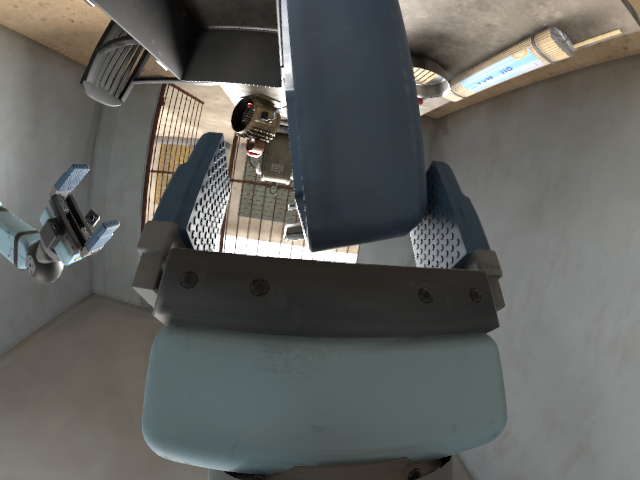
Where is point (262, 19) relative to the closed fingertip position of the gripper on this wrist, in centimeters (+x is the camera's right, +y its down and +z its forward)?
(-10.5, -36.0, 24.1)

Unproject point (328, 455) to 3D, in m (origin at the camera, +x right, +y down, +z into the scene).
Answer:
(0.002, 0.044, 0.044)

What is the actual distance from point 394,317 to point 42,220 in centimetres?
48.9

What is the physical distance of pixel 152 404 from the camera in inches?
1.70

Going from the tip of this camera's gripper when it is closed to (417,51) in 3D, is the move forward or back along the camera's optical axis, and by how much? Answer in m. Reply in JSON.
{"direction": "forward", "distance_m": 0.279}

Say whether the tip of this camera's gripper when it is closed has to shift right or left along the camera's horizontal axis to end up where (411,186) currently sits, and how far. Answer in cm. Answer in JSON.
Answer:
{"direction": "right", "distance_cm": 3.3}

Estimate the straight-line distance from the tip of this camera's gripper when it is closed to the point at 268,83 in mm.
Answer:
415

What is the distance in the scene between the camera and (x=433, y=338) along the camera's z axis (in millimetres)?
64

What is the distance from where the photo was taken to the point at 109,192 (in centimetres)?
246.8

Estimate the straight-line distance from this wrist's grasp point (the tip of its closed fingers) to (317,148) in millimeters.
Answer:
32

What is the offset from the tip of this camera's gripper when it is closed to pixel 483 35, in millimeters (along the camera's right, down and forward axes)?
(252, -287, 161)

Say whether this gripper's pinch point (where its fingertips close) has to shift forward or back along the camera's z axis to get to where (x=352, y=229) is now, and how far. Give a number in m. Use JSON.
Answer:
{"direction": "back", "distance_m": 0.023}

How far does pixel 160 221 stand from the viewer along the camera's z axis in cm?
7.5

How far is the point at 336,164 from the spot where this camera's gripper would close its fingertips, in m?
0.030

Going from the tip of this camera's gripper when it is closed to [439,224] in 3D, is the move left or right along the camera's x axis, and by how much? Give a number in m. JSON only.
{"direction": "right", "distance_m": 0.048}

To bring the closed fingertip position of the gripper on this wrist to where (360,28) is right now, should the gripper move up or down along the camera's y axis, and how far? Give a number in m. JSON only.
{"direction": "up", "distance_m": 0.055}

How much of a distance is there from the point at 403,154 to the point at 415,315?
64mm

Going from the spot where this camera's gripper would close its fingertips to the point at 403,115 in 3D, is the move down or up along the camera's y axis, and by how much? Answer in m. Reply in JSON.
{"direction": "up", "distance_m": 0.018}

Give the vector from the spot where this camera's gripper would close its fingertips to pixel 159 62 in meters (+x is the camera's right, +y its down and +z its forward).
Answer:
(-0.262, -0.255, 0.196)
